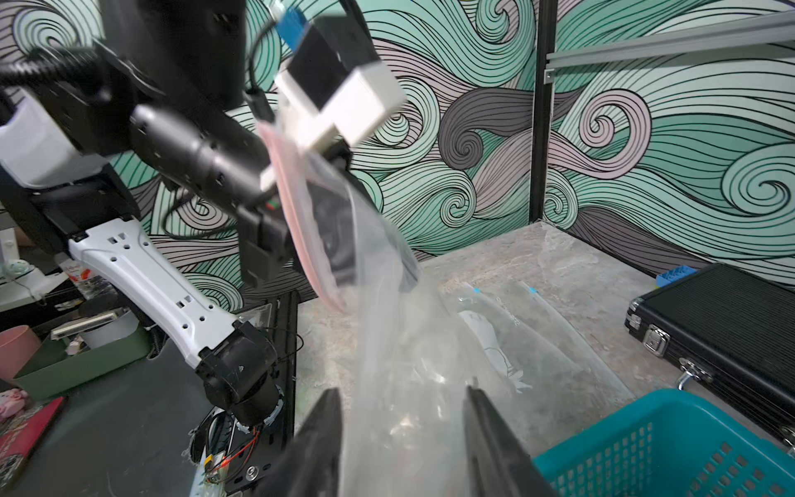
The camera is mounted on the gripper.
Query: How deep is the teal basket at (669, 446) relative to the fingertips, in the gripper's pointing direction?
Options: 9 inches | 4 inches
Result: 4 inches
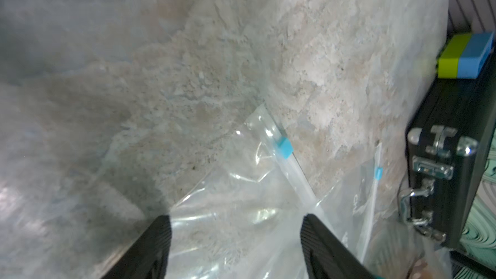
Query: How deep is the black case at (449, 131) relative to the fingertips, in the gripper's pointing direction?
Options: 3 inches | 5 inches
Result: 5 inches
